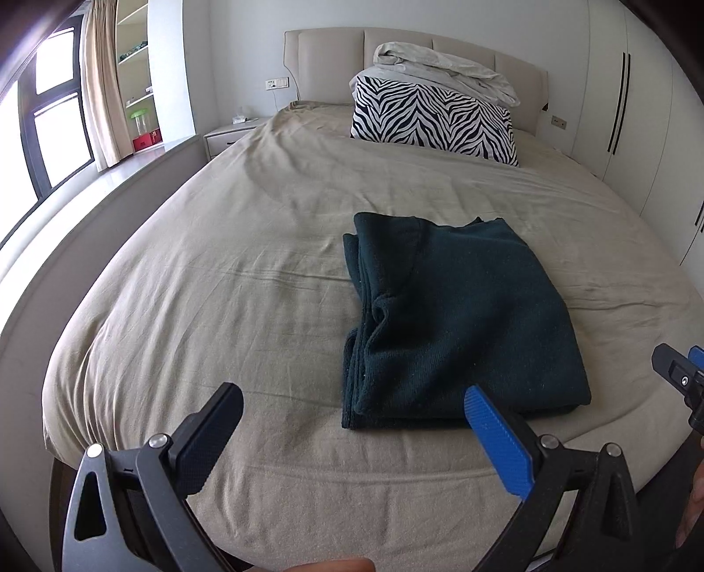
Input: How far is the spot at pixel 383,348 from where the picture was taken (centimetres)? Leave out the unit.
Output: 21.3
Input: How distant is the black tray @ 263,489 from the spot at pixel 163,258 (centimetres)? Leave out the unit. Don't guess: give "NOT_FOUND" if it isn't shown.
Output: NOT_FOUND
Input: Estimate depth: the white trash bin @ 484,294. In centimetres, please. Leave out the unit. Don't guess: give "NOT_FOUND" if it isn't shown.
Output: NOT_FOUND
Input: Determine whether the spot at pixel 524,366 is positioned at a distance of less than 10 centimeters from the camera.
Output: Nope
Input: What distance separates the beige bed sheet @ 220,272 from the spot at pixel 442,328 (centimetres)? Leave out the unit. Don't guess: give "NOT_FOUND" if it isn't shown.
Output: 25.4
